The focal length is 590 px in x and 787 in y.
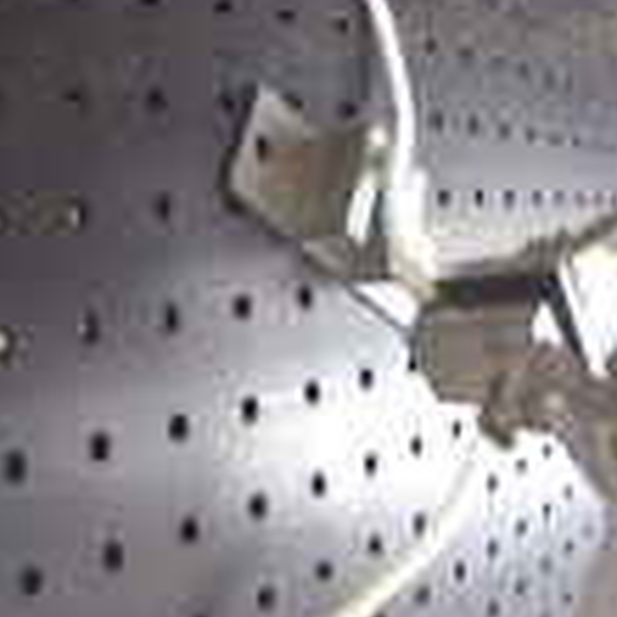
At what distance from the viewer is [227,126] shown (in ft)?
0.585

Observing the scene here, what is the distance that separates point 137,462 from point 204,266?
48 mm

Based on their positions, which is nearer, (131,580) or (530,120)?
(131,580)

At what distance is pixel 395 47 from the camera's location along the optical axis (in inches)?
8.22

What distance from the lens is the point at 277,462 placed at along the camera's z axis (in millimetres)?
188

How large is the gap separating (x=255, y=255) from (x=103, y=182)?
5.1 centimetres

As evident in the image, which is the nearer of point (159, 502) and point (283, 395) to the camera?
point (159, 502)

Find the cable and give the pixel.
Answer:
[406, 137]

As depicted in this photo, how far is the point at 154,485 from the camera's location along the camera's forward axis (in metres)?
0.163

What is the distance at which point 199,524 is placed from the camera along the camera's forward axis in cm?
17.2

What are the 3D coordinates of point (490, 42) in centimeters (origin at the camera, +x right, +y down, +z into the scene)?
(8.5, -9.4, 25.8)

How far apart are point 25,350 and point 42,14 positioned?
0.227 feet

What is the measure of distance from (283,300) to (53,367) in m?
0.075

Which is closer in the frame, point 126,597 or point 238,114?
point 126,597

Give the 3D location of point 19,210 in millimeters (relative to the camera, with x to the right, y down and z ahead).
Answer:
(-76, -20, 142)

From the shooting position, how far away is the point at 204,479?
17.3 cm

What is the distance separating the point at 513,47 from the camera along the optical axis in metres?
0.269

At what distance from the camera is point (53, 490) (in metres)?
0.146
